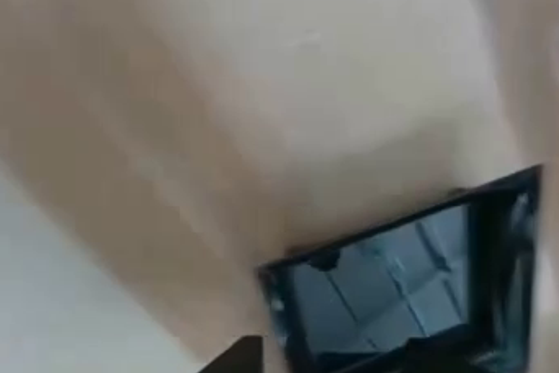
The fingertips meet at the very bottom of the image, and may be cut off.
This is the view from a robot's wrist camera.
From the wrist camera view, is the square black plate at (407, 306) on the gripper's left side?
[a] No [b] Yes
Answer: a
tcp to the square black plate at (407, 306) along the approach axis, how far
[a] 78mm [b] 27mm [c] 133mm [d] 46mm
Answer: b
